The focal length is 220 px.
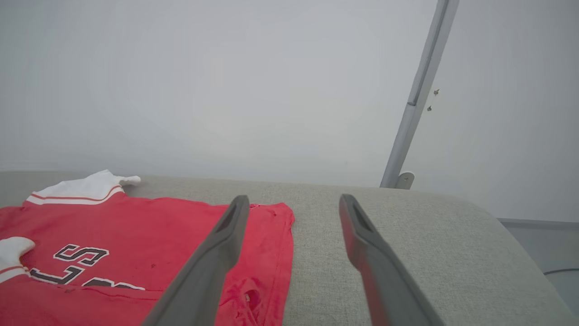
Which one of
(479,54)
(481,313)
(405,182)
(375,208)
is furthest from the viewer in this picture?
(405,182)

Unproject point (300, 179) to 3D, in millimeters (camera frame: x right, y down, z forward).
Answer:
(32, 51, 618)

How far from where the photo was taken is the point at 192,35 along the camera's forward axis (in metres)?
0.43

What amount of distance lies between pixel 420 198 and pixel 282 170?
1.071 feet

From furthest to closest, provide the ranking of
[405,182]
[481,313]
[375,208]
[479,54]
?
[405,182] > [479,54] > [375,208] > [481,313]

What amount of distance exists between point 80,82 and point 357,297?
0.67 metres

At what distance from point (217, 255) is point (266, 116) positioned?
1.541ft

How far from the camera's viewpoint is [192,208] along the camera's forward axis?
0.34 metres

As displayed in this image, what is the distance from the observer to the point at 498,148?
59.9 centimetres

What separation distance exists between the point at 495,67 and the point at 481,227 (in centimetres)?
38.8

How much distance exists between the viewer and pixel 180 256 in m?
0.27

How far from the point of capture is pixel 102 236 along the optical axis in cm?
30.0

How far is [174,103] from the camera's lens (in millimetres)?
506

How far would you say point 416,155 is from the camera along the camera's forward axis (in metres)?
0.61

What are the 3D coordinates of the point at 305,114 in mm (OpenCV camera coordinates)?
(40, -109, 518)

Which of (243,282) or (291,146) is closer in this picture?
(243,282)

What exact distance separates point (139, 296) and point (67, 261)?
12.1 cm

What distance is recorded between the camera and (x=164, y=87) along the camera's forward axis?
1.592 ft

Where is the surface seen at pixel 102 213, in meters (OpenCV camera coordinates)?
(-0.290, 0.081, 0.337)

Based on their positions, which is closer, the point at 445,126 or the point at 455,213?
the point at 455,213

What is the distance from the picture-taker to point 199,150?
57.1 cm

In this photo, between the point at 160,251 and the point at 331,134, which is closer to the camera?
the point at 160,251

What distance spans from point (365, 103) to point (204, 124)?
0.38m
